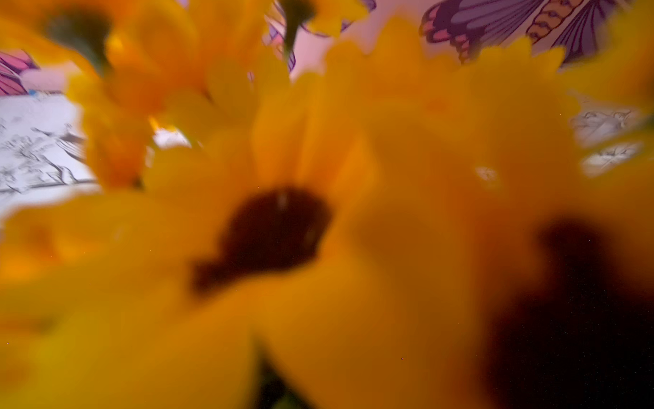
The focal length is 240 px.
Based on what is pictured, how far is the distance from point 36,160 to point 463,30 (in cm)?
49.2

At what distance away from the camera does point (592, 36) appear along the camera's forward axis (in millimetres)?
270

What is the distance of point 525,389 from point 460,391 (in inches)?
0.64

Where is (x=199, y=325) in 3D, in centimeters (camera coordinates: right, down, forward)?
(-3.2, 2.8, 6.0)

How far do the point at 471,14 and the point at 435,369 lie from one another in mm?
330

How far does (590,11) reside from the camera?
0.841ft

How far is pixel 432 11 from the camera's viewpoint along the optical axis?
258 millimetres

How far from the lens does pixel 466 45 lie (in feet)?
0.927

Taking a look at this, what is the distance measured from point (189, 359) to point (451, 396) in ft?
0.204

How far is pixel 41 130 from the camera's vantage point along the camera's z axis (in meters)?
0.282

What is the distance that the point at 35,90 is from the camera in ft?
1.157

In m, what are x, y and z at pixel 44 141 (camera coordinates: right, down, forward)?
(-0.332, -0.069, 0.271)

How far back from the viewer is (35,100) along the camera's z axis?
315 mm

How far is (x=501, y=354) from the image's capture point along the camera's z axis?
0.065 meters

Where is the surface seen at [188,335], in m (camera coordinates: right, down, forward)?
(-0.034, 0.030, 0.058)

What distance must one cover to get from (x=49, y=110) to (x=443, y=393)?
48.5 cm

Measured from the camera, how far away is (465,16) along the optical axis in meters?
0.262

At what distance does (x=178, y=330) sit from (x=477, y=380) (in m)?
0.075
